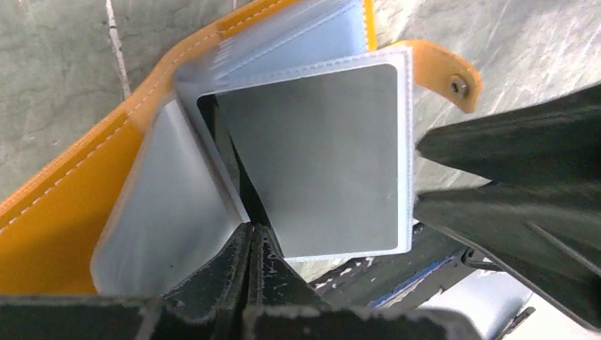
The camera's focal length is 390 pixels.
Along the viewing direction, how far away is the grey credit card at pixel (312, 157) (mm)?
117 millimeters

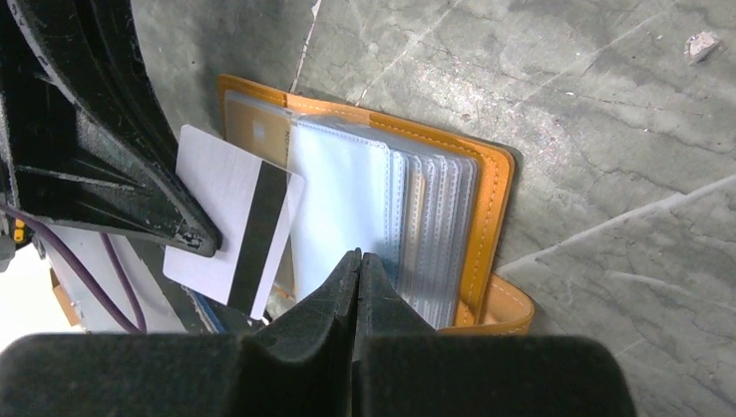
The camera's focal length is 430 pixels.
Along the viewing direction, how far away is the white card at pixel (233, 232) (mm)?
190 millimeters

